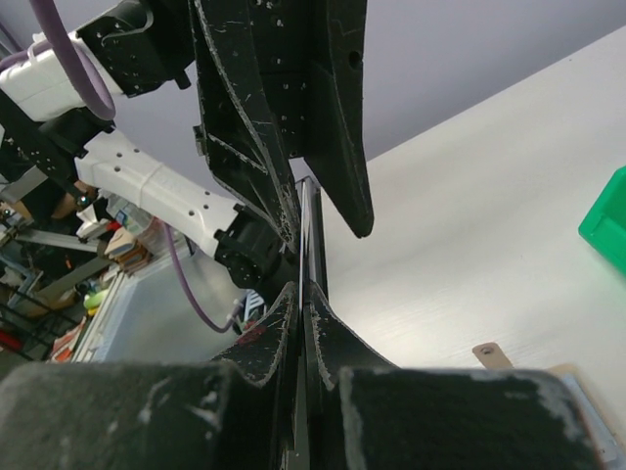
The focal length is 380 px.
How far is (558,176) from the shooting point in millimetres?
450

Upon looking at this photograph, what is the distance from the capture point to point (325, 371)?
0.221ft

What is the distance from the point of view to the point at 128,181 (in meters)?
0.455

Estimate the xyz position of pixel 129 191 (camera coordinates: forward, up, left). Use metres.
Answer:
(0.465, 0.057, 0.224)

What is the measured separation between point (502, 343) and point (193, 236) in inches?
14.23

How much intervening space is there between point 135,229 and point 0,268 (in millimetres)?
2979

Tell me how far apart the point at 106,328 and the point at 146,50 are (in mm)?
728

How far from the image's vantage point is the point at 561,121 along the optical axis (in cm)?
51.1

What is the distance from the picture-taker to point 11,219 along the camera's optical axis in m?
2.550

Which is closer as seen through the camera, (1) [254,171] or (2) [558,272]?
(1) [254,171]

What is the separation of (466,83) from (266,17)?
2.071 feet

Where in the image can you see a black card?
[315, 235]

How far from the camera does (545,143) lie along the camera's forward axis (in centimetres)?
50.0

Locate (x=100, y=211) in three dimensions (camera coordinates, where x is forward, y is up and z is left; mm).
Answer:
(969, 69, 541)

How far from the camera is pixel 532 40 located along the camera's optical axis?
2.135ft

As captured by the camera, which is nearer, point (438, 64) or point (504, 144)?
point (504, 144)

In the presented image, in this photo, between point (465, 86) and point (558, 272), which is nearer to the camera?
point (558, 272)

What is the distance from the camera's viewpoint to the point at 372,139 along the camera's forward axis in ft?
2.489
